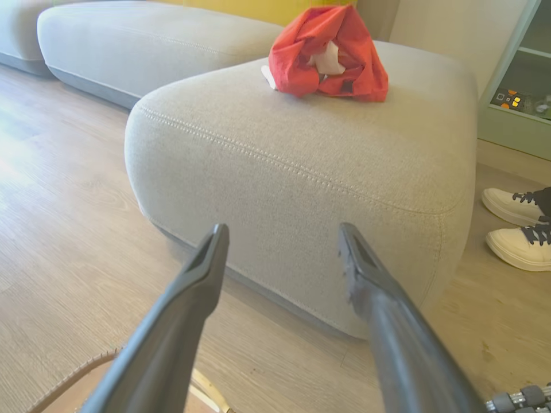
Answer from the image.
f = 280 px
From the lens, pixel 347,318 is about 39.8 centimeters away.
In the comparison between pixel 466,87 and pixel 380,15, the closer to the camera is pixel 466,87.
The range from the camera to pixel 257,261 is 44.6 centimeters.
